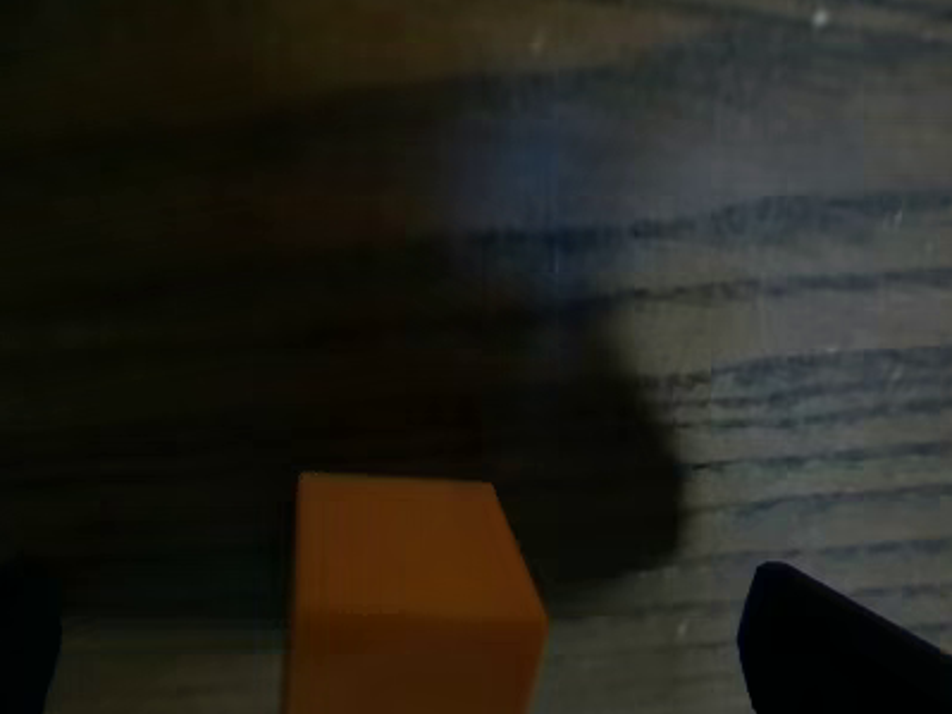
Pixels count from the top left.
What is the depth value of the orange cube at pixel (x=411, y=607)?
[a] 7.8 cm
[b] 15.4 cm
-> [a] 7.8 cm
Exercise: find the lateral displacement from the fingertips to the orange cube at pixel (x=411, y=607).
-> 0.2 cm right
